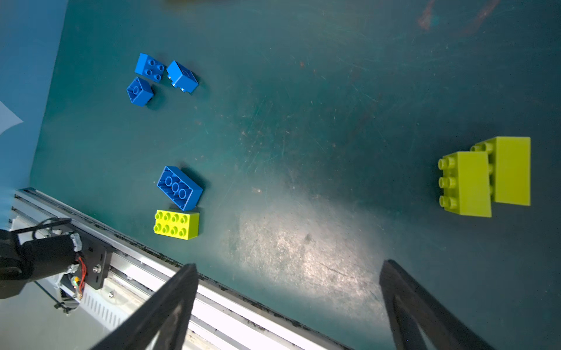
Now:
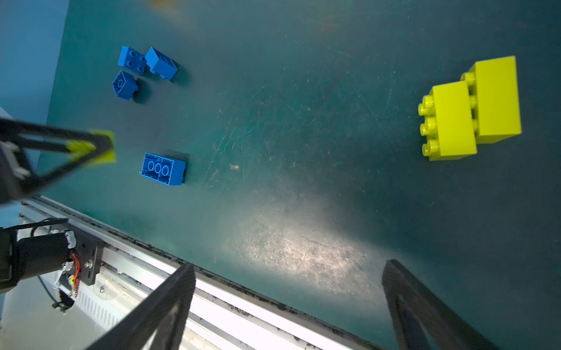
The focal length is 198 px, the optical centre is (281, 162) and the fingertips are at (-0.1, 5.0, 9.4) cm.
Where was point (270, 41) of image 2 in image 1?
[298, 72]
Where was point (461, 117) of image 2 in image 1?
[481, 184]
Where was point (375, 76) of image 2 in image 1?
[400, 124]
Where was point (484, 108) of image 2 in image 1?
[501, 179]
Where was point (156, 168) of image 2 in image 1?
[173, 187]
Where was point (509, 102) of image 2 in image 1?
[522, 178]
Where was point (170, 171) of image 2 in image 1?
[187, 196]
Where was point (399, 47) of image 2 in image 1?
[424, 102]
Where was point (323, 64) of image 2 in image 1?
[350, 105]
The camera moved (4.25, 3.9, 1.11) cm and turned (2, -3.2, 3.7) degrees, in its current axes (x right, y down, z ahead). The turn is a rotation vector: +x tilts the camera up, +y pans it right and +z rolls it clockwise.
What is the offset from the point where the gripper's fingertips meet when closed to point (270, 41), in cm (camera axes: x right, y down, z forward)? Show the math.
Match in image 1: (298, 72)
Lens distortion: small
Without the rotation = (298, 72) rotated by (-2, 3.2, -3.7) degrees = (303, 78)
Shift in y = 78 - 41 = 37 px
Pixels from centre = 78 - 162 = -84 px
Depth = (focal length × move down - pixels from centre × move ahead) / shift = (198 × 3.9 - (-84) × 1.11) / 37 = (772.2 - (-93.24)) / 37 = 865.44 / 37 = 23.4 cm
Right of the camera ≈ -1.2 cm
Down from the camera ≈ -13.4 cm
From the fingertips = (right, down, depth) - fingertips = (-1.2, -13.4, 23.4) - (-0.1, 5.0, 9.4) = (-1.1, -18.4, 14.0) cm
Between the fingers? no
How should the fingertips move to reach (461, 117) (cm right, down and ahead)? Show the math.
Match in image 1: (481, 184)
Lens distortion: small
Without the rotation = (481, 184) rotated by (-2, 3.2, -3.7) degrees = (507, 178)
Shift in y = 178 - 117 = 61 px
Pixels from centre = 178 - 162 = 16 px
Depth = (focal length × move down - pixels from centre × move ahead) / shift = (198 × 3.9 - 16 × 1.11) / 61 = (772.2 - 17.76) / 61 = 754.44 / 61 = 12.4 cm
Right of the camera ≈ 11.4 cm
Down from the camera ≈ -2.6 cm
From the fingertips = (right, down, depth) - fingertips = (11.4, -2.6, 12.4) - (-0.1, 5.0, 9.4) = (11.5, -7.6, 3.0) cm
Between the fingers? no
